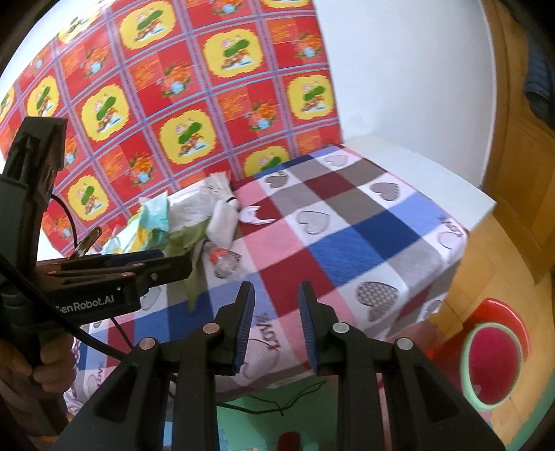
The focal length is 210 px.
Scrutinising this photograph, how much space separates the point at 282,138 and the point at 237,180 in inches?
5.73

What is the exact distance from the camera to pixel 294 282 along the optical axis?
25.6cm

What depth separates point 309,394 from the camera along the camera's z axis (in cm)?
70.4

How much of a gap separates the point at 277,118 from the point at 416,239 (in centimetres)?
37.6

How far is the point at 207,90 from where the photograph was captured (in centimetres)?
34.3

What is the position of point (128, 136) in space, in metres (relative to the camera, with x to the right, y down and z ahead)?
(-0.310, -0.201, 0.330)

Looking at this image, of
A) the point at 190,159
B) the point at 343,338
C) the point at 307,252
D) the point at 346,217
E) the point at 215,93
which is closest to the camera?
the point at 343,338

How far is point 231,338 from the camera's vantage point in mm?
73

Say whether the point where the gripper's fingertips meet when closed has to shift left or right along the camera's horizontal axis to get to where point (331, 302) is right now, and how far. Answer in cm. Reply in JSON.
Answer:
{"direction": "right", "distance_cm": 5.7}

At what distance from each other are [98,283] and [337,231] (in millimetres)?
283

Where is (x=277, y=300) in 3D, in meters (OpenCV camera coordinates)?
(-0.001, 0.080, 0.244)

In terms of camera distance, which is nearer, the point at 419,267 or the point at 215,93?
the point at 419,267

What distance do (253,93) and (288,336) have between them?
44.3 cm

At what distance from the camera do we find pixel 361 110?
1.580 ft

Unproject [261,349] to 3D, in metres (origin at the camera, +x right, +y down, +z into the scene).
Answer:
(-0.017, 0.123, 0.202)

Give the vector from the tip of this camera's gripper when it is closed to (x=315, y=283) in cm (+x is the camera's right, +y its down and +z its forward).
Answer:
(4.3, 2.4, 11.8)

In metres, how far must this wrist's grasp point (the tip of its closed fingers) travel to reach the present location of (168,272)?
0.07

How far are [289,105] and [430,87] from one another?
578mm

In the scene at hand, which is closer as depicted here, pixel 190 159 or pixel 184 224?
pixel 184 224

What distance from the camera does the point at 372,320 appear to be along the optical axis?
20.7 cm

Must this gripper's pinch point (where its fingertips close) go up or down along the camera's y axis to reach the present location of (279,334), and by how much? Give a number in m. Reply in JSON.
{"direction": "down", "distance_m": 0.072}

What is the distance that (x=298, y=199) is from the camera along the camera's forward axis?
1.222 feet

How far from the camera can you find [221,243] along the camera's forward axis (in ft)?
1.04

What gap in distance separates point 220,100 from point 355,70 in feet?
1.14

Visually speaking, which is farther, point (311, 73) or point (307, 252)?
point (311, 73)

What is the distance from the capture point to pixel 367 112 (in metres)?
0.49

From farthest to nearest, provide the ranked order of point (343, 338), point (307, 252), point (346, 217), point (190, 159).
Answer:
point (190, 159)
point (346, 217)
point (307, 252)
point (343, 338)
